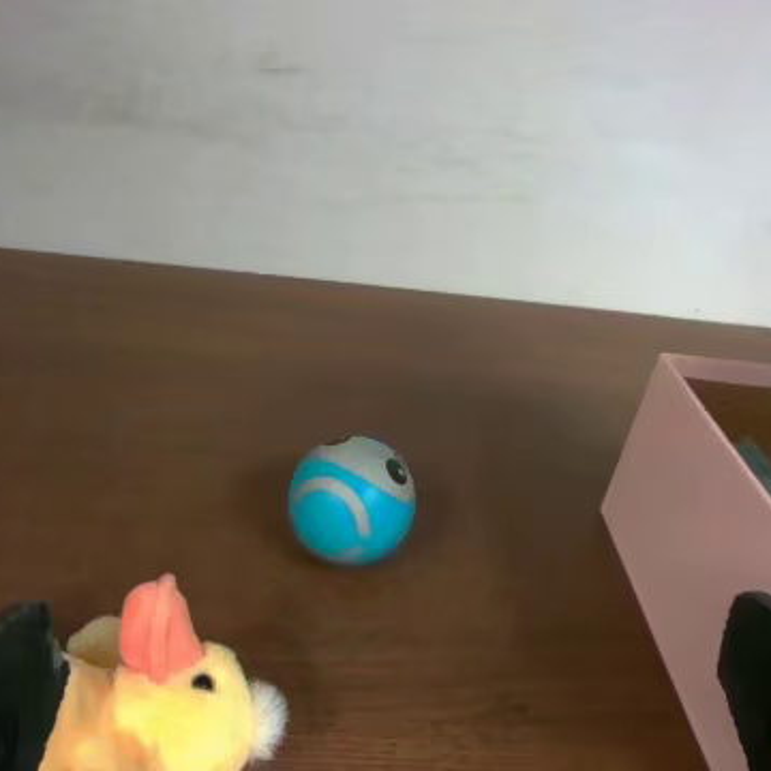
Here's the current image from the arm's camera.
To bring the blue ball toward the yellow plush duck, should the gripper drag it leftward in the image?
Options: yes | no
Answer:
yes
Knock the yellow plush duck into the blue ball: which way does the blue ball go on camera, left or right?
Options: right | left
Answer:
right
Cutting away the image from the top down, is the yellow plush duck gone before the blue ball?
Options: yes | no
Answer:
no
